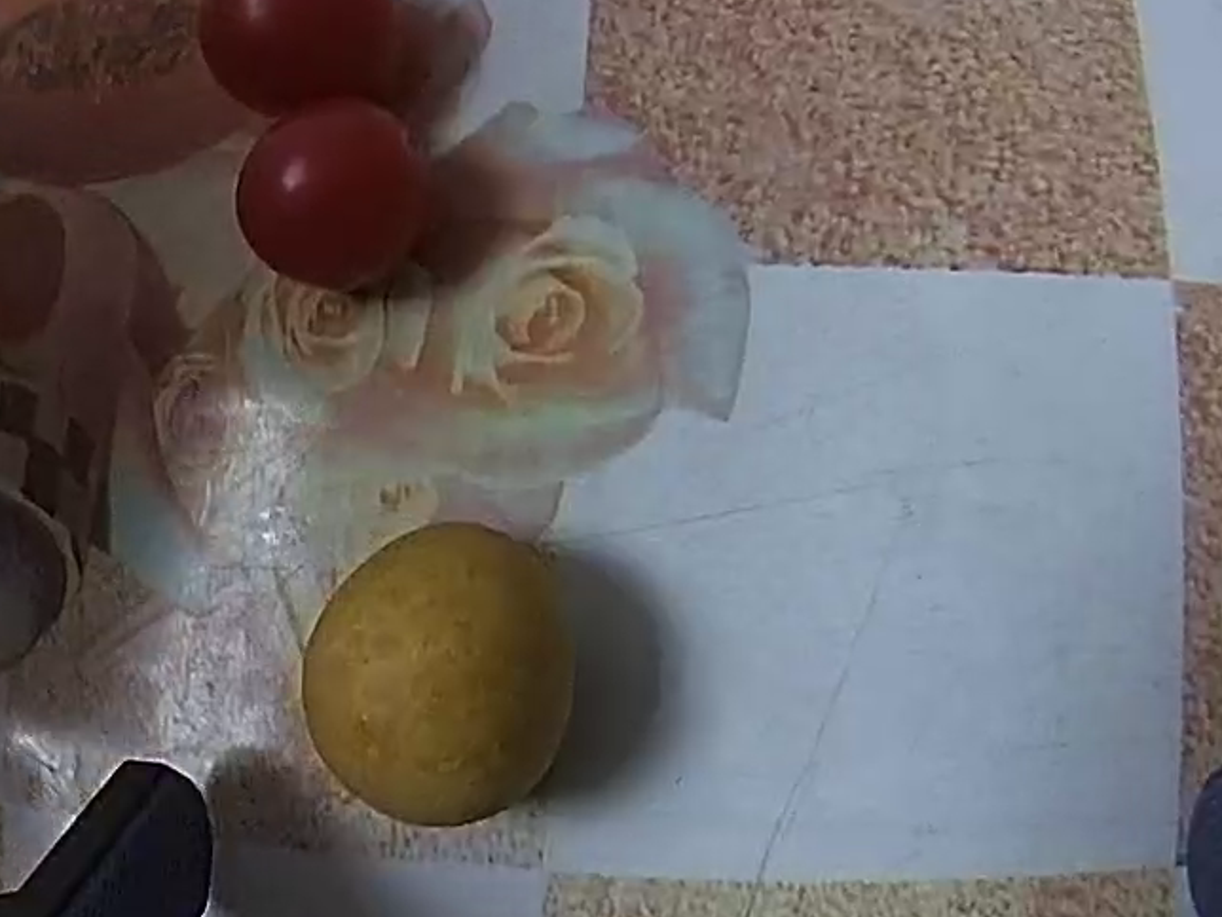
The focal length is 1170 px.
Planning a pinch grasp: is the tan round fruit near 441,673 narrower than the 14 millimetres finger gap? Reply YES or NO.
NO

